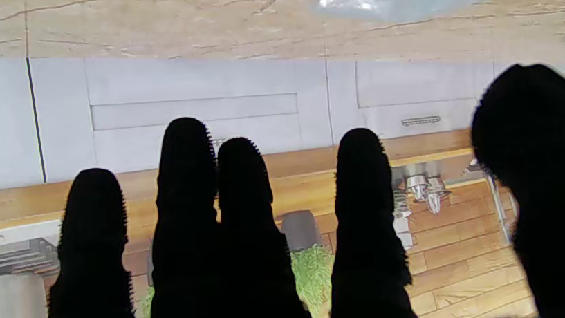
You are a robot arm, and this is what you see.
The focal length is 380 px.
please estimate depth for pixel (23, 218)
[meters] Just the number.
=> 0.373
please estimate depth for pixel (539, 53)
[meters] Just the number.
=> 0.563
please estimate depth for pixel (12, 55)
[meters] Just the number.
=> 0.330
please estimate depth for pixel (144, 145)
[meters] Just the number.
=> 0.421
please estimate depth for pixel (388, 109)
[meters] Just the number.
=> 0.573
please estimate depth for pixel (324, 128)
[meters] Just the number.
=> 0.521
